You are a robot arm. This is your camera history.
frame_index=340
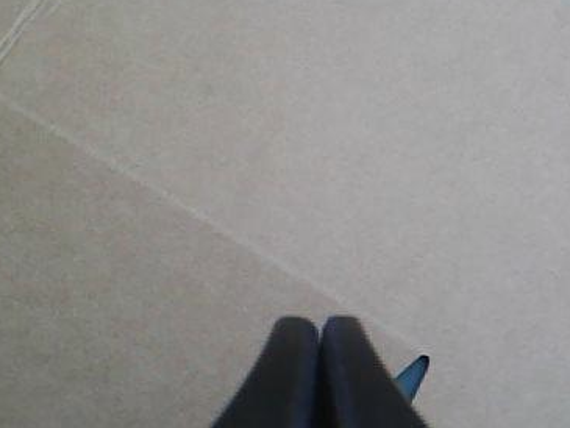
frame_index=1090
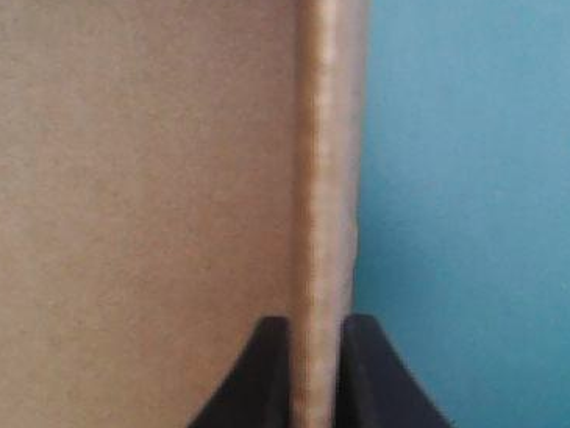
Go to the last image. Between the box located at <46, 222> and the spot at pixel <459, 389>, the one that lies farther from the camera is the spot at pixel <459, 389>.
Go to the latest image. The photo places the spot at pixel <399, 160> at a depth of 22.7 centimetres.
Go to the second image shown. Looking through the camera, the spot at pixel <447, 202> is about 22.8 centimetres away.
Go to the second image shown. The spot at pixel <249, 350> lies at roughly 10.6 centimetres from the camera.
